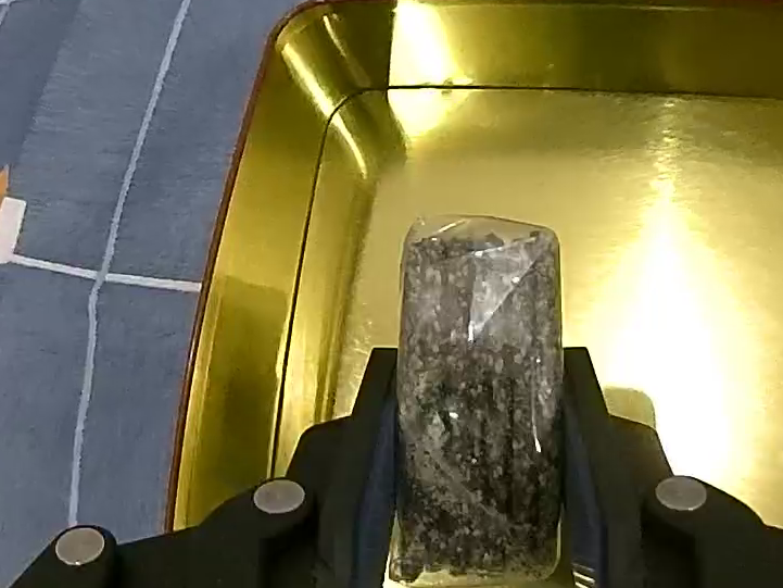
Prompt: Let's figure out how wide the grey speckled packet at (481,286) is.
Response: 1.0 in

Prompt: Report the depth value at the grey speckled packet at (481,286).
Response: 4.2 in

